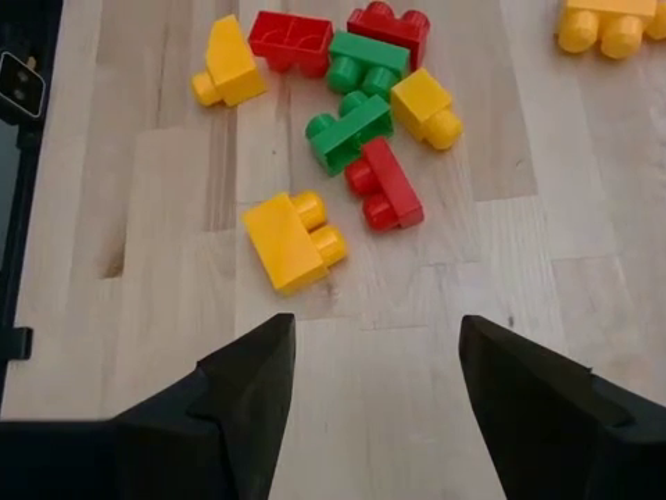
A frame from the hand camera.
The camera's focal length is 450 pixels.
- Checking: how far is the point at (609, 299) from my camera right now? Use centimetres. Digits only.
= 30.5
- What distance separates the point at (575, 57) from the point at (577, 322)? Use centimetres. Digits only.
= 21.7
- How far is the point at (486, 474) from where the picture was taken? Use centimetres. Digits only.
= 28.4
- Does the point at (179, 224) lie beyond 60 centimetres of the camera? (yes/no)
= no
